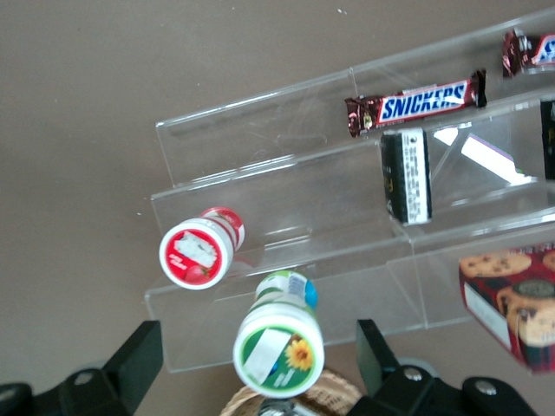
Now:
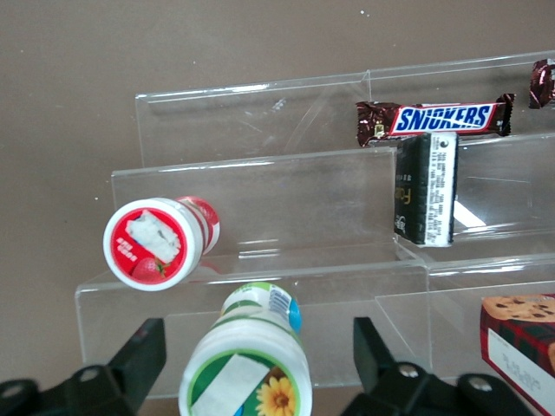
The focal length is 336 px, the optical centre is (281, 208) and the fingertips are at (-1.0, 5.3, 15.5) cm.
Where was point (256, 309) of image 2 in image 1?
[278, 294]
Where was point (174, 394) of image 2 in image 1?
[230, 360]
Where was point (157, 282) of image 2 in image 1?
[204, 282]
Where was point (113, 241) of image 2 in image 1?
[166, 257]
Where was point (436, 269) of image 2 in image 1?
[419, 243]
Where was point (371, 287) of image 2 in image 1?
[369, 262]
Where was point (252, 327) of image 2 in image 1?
[276, 309]
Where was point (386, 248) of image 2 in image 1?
[383, 225]
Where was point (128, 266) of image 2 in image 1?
[181, 273]
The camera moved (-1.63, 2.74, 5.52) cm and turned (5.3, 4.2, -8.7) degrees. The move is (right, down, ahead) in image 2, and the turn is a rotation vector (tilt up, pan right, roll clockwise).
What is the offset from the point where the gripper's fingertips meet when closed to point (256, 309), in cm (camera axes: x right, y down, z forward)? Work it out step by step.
Match in image 1: (278, 294)
Lens distortion: small
Without the rotation = (278, 294) rotated by (-5.3, -4.2, 8.7) degrees = (237, 325)
Parallax in x = 237 − 256 = -19 px
Pixels from centre = 237 − 281 = -44 px
Depth = (focal length × move right − pixels from centre × move ahead) / parallax = (336 × (-1.63) − (-44) × 5.52) / (-19) = (-547.68 − (-242.88)) / (-19) = -304.8 / (-19) = 16.0 cm
Right of the camera = (x − centre x) × depth / focal length = (256 − 281) × 16.0 / 336 = -1.2 cm
Down from the camera = (y − centre y) × depth / focal length = (309 − 208) × 16.0 / 336 = 4.8 cm
Offset = (right, down, depth) − fingertips = (-1.2, 4.8, 16.0) − (-1.0, 5.3, 15.5) = (-0.2, -0.5, 0.5) cm
Between the fingers? maybe
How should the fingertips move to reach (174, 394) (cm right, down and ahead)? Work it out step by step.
Match in image 1: (230, 360)
Lens distortion: small
Without the rotation = (230, 360) rotated by (-5.3, -4.2, 8.7) degrees = (175, 390)
Parallax in y = 390 − 394 = -4 px, too small to triangulate
Depth by eye ≈ 21.6 cm
Right of the camera ≈ -7.0 cm
Down from the camera ≈ 12.2 cm
Offset = (right, down, depth) − fingertips = (-7.0, 12.2, 21.6) − (-1.0, 5.3, 15.5) = (-6.0, 6.9, 6.1) cm
Between the fingers? no
